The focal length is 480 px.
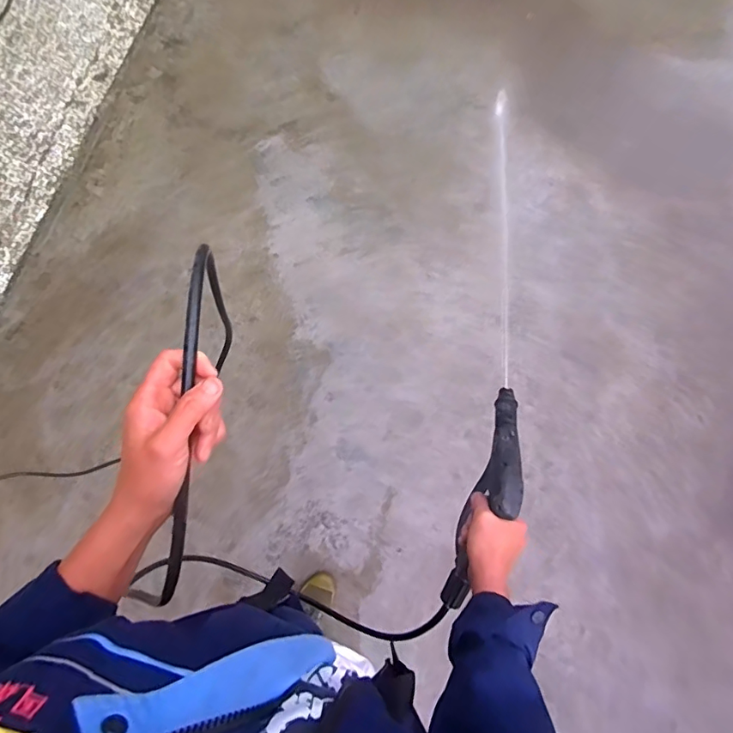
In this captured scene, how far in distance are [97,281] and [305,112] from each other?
1.141 m

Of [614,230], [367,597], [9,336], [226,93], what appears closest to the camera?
[367,597]

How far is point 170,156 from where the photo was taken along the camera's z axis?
201.5cm

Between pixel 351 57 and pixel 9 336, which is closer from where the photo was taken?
pixel 9 336

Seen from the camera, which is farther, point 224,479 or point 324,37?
point 324,37

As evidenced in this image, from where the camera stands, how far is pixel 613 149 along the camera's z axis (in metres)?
2.138

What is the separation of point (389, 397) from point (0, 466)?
1.293 meters

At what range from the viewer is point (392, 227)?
1.921m

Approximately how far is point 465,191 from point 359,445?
1114 millimetres

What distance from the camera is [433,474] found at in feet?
4.948

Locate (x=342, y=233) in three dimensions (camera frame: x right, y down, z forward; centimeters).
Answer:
(-9.6, -52.2, 189.1)

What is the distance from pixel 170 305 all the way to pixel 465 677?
5.168ft

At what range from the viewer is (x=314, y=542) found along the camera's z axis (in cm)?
148.5

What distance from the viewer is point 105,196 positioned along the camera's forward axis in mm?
1910

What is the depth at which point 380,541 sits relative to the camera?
1.504m

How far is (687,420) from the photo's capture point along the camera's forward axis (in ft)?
5.701

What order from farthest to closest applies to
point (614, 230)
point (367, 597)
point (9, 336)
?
point (614, 230)
point (9, 336)
point (367, 597)

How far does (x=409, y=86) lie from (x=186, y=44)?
1059 millimetres

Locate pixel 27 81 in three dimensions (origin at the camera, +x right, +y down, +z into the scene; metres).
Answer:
(-1.461, -1.228, 2.083)

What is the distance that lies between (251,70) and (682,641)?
274.5 cm

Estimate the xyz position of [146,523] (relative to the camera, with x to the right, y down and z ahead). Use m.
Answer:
(-0.174, 0.123, 0.381)

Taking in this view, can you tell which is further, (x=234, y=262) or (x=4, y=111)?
(x=4, y=111)

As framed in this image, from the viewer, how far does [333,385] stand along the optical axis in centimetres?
164.8
